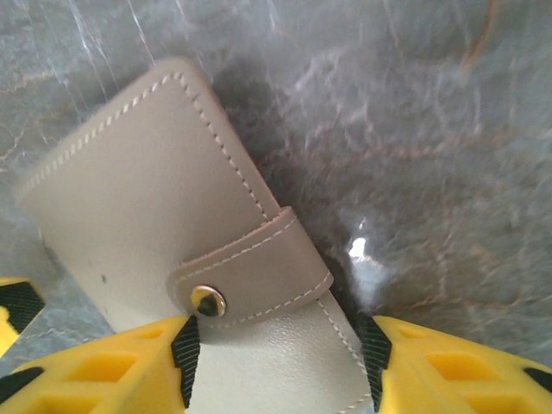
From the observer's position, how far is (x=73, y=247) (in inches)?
3.99

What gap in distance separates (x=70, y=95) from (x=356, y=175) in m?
0.095

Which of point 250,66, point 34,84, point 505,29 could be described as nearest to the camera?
point 505,29

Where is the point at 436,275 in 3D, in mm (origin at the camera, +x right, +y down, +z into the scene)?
(39, 18, 83)

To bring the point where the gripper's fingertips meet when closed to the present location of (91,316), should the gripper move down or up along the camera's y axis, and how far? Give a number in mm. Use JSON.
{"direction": "down", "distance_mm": 18}

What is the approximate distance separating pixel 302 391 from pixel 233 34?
98mm

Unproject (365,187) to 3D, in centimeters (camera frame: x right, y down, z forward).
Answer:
(2.1, -0.4, 8.2)

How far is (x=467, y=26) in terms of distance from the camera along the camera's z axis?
0.062 metres

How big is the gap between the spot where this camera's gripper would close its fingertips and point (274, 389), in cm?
2.0

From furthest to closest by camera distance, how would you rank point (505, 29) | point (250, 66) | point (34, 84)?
point (34, 84)
point (250, 66)
point (505, 29)

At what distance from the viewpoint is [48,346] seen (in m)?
0.190

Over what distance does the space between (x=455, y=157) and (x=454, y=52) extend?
21mm

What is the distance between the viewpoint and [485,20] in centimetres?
6.1

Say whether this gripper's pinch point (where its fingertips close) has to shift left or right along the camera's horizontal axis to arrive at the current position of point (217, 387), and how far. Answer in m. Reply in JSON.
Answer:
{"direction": "left", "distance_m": 0.020}

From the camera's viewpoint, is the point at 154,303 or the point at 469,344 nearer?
the point at 469,344

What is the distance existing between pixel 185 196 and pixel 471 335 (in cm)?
8.0

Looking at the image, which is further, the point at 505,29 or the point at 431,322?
the point at 431,322

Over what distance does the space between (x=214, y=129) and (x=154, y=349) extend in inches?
1.93

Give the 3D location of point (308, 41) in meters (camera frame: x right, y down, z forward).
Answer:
(0.006, -0.036, 0.074)

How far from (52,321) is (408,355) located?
185mm

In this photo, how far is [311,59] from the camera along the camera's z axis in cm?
7.5

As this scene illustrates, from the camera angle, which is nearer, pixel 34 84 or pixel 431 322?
pixel 431 322

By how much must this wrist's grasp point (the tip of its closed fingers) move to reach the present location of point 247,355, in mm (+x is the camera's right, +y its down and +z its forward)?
(-10, 8, 2)

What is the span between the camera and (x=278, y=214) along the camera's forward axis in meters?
0.080

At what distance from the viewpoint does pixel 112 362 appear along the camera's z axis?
71mm

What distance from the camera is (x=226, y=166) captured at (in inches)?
3.07

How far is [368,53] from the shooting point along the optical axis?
0.070 meters
